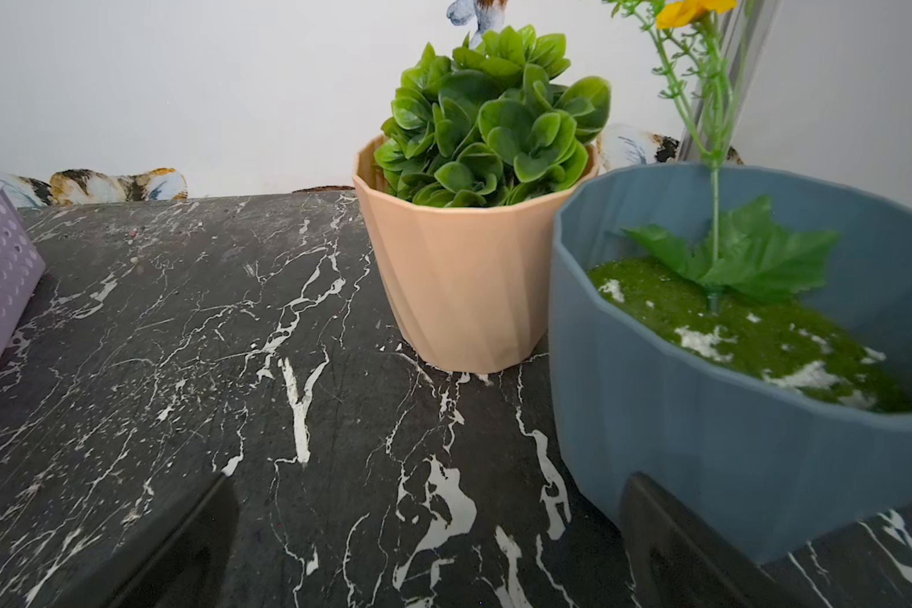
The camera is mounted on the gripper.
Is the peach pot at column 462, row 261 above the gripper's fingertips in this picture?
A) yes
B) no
A) yes
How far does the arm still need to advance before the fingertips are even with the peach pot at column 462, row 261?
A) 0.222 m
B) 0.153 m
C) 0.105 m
C) 0.105 m
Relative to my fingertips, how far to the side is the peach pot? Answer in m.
Right by 0.015 m.
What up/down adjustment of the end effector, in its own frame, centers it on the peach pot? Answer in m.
Up by 0.007 m.
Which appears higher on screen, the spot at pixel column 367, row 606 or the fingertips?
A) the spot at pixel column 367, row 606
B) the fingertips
B) the fingertips
